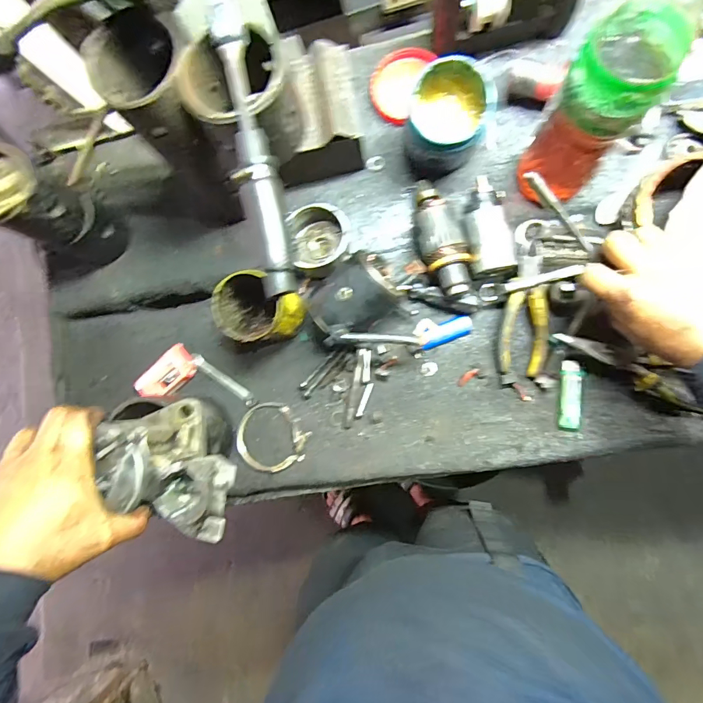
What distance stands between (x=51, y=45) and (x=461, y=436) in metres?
0.632

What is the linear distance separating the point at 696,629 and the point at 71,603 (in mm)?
1659

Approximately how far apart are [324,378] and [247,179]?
0.284 meters

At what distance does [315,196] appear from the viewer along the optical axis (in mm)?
530

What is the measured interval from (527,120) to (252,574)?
1294 millimetres

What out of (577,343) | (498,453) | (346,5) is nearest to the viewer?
(577,343)

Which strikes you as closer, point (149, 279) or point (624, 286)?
point (624, 286)

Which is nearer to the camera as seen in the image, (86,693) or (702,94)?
(702,94)

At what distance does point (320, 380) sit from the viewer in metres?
0.541

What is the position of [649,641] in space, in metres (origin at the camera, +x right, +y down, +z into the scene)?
(0.781, 0.762, 1.101)

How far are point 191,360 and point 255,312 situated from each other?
110 millimetres

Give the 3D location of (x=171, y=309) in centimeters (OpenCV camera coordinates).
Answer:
(-25.0, -5.8, 58.2)

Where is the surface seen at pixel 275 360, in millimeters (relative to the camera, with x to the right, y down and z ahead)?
(-101, 12, 554)

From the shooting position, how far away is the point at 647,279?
37.4 centimetres

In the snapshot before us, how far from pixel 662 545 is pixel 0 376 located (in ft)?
7.128

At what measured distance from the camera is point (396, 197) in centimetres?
54.1

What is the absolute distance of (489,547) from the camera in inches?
19.40

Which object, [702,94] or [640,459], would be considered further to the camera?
[640,459]

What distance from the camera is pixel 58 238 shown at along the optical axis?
52.7 centimetres

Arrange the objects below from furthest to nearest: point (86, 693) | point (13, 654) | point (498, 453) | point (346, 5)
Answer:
point (86, 693) → point (346, 5) → point (498, 453) → point (13, 654)

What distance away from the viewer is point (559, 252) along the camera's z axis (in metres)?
0.479

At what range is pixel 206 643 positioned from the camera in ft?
3.948

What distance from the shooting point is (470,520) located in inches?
22.46
